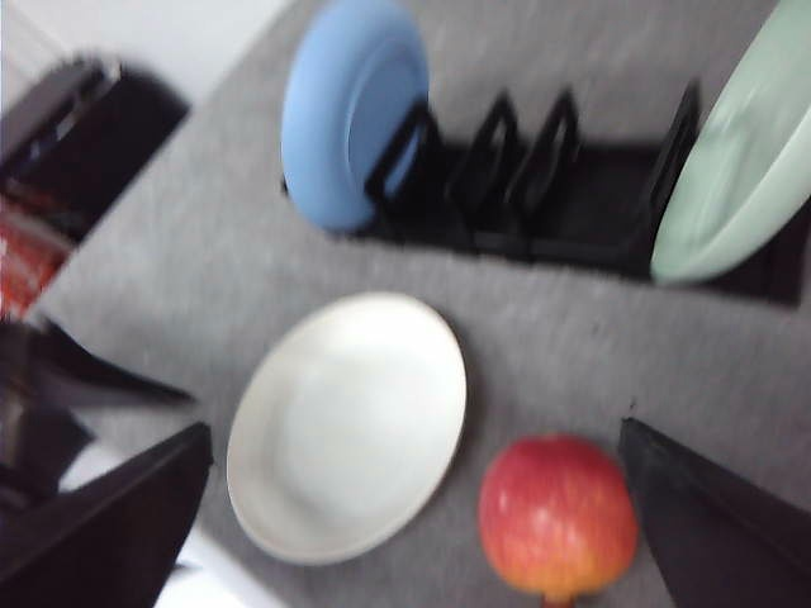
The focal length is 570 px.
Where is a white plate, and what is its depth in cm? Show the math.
Location: (347, 424)
Edge pixels: (282, 558), (411, 299)
Apparent size = √((411 - 282)² + (558 - 299)²) = 289 px
Physical size ≈ 20.0 cm
Depth = focal length · physical size / apparent size = 570 · 20.0 / 289 = 39.4 cm
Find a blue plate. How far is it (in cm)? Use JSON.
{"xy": [359, 76], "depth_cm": 40.6}
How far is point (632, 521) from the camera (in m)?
0.269
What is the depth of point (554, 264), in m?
0.423
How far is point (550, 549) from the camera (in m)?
0.260
